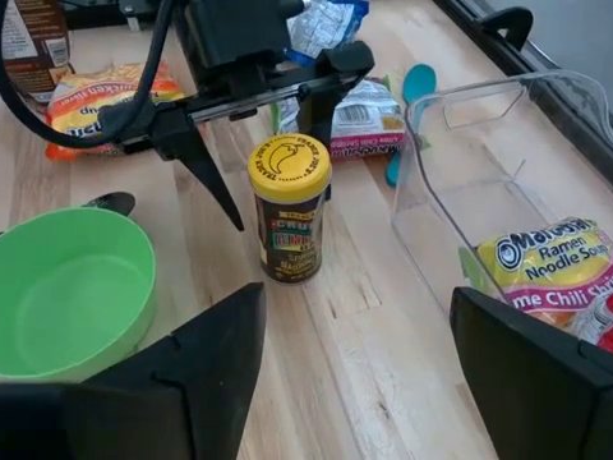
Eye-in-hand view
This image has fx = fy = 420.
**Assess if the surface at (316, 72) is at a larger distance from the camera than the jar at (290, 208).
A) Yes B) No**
A

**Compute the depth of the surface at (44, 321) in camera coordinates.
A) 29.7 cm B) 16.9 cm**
A

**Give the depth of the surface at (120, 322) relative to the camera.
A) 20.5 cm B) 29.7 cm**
B

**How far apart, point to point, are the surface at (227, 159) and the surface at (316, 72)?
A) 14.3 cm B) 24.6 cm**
A

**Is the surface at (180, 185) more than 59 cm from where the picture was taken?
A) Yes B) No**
B

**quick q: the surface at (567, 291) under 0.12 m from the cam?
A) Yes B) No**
B

